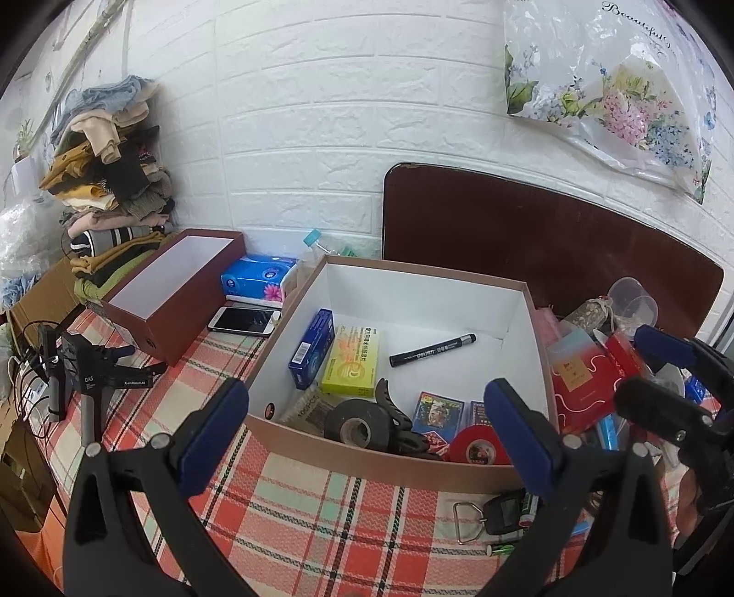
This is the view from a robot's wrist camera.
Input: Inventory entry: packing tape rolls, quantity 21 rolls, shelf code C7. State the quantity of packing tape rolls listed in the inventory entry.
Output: 21 rolls
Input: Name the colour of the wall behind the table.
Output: White
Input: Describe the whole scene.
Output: An open box with a pale interior sits on a plaid-covered table, holding a pen, small cartons, rolls of tape and other small items. Around it are another open box, a phone, a stack of clothes and assorted clutter, with a brick-patterned wall behind. Dark gripper parts frame the lower edge and right side of the view.
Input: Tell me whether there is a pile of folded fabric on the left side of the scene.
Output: Yes, a tall pile of fabric is stacked on the left.
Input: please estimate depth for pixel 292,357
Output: About 0.340 meters.
